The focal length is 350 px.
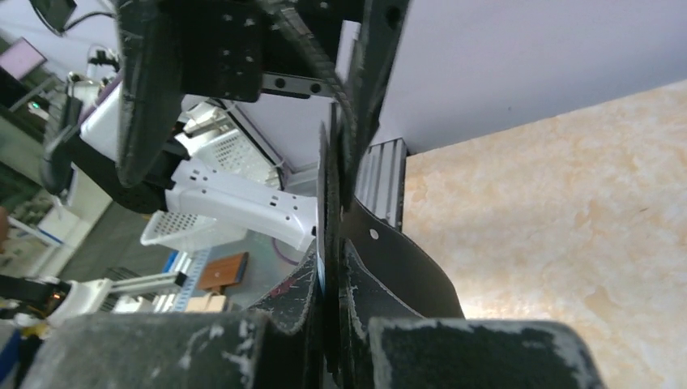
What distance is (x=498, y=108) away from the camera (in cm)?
64.5

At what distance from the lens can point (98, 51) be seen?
10.022ft

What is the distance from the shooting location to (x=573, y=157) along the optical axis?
51.2 cm

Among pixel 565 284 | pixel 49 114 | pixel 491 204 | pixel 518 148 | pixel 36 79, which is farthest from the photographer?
pixel 36 79

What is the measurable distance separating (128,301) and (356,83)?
93.8 centimetres

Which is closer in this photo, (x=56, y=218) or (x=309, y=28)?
(x=309, y=28)

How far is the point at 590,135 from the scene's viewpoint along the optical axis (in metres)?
0.520

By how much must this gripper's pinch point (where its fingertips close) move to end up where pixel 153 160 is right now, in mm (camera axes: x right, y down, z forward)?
(-82, -37, 8)

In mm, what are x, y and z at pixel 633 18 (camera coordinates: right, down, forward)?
(415, -256, 497)

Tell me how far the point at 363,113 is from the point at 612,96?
0.643m

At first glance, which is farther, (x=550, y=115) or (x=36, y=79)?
(x=36, y=79)

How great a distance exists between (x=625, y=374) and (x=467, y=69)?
1.560ft

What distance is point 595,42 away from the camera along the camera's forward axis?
1.736ft

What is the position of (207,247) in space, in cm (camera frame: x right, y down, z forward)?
(-31.7, 11.8, 81.5)

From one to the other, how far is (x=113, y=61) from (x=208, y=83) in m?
3.616

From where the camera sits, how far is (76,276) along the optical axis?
119.67 inches

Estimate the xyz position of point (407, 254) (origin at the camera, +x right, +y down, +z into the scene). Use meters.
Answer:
(0.033, 0.030, 0.182)

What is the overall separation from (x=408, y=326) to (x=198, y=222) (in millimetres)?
942

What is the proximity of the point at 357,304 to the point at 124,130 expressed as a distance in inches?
4.55

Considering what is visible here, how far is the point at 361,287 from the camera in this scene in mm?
92

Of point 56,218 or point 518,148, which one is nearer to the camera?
point 518,148

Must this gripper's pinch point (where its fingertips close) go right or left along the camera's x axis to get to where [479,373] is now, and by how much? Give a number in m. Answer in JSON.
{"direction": "right", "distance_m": 0.016}

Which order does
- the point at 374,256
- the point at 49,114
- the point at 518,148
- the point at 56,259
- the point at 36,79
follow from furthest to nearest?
the point at 56,259
the point at 36,79
the point at 49,114
the point at 518,148
the point at 374,256

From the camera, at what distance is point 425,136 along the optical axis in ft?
2.382

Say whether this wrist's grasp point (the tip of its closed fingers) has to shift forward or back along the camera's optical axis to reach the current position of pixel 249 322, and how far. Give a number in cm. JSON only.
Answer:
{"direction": "back", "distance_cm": 11.4}

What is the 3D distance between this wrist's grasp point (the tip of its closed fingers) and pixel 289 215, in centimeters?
30.8

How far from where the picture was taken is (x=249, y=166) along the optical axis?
34.99 inches
